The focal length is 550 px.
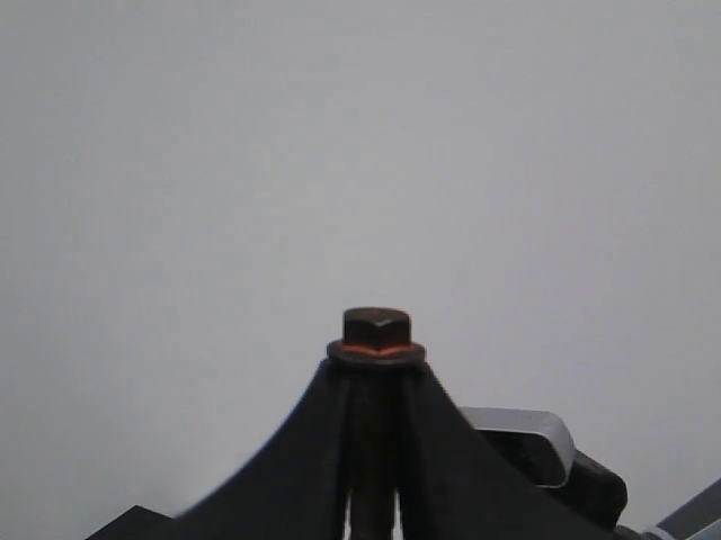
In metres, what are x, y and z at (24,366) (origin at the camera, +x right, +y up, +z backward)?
(-0.472, -0.169, -0.786)

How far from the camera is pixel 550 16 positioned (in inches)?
22.63

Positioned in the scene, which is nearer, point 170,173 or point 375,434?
point 375,434

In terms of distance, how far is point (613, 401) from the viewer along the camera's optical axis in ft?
1.96

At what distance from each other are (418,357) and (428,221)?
0.52 metres

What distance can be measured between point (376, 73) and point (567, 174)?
0.768 ft

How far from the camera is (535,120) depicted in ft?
1.93

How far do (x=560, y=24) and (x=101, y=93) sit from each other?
1.803 feet

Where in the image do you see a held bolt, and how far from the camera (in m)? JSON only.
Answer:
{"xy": [376, 333], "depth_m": 0.109}

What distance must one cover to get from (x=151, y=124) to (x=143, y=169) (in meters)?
0.06

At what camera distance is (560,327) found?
0.60m

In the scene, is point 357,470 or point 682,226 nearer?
point 357,470

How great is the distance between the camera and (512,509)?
0.07 metres

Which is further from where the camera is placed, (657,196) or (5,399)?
(5,399)

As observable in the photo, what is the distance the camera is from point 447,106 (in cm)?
60.8

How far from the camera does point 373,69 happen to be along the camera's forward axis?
62.4 cm

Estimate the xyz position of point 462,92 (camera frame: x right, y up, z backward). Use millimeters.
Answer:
(109, 166, -603)

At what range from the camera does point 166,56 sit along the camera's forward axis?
0.68m
